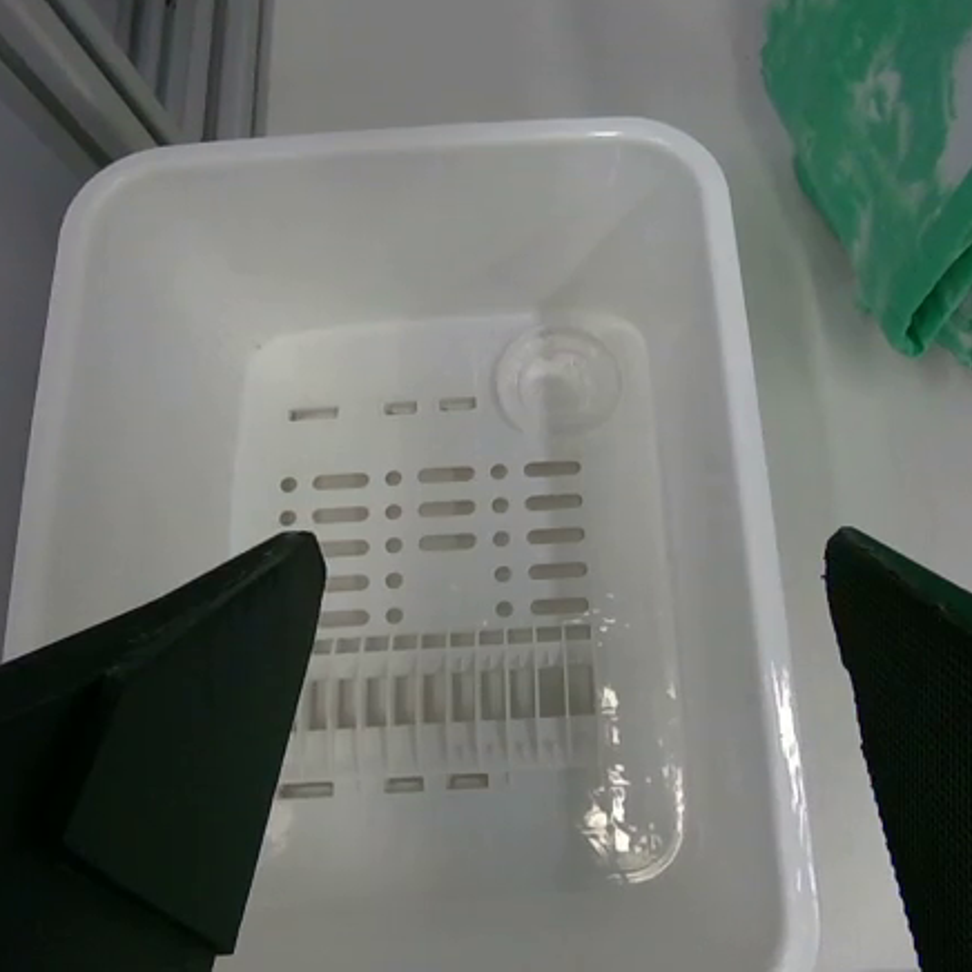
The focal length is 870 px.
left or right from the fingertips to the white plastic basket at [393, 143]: left
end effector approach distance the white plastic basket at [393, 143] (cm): 24.9
